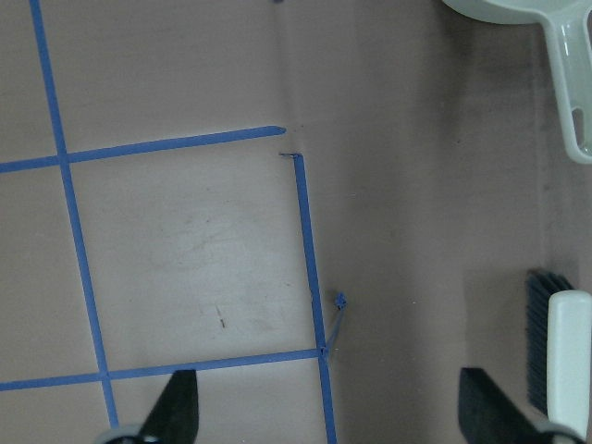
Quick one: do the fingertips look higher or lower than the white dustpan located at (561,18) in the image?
In the image, the fingertips appear lower than the white dustpan located at (561,18).
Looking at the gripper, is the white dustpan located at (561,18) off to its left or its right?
Going by the photo, right.
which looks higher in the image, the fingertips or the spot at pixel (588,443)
In the image, the fingertips appear higher than the spot at pixel (588,443).
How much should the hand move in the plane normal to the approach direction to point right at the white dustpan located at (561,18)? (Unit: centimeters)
You'd move 20.4 centimeters to the right and 20.5 centimeters up.
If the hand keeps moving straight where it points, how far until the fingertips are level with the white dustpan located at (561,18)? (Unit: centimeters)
Estimated 21.9 centimeters.
